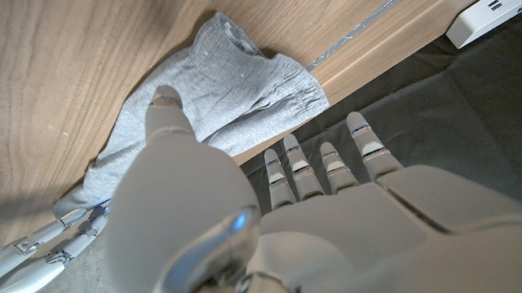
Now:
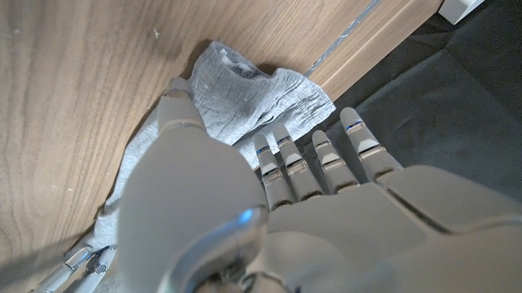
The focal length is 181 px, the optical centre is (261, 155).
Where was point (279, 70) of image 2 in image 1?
[279, 55]
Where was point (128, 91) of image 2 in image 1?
[133, 45]
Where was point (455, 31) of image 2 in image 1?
[458, 55]
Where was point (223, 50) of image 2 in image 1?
[227, 24]
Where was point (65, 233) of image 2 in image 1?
[55, 180]
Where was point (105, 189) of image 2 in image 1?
[99, 142]
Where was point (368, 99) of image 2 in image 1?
[366, 108]
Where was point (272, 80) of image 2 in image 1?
[270, 62]
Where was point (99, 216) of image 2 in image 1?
[90, 169]
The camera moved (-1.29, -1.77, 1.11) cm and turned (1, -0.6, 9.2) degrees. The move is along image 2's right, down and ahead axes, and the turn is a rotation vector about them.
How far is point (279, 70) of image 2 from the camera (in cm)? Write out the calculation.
Match in image 1: (279, 55)
Lens distortion: small, but non-square pixels can throw off triangulation
Depth ≈ 19.1 cm
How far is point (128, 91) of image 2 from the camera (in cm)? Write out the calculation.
Match in image 1: (133, 45)
Lens distortion: small, but non-square pixels can throw off triangulation
Depth ≈ 14.4 cm
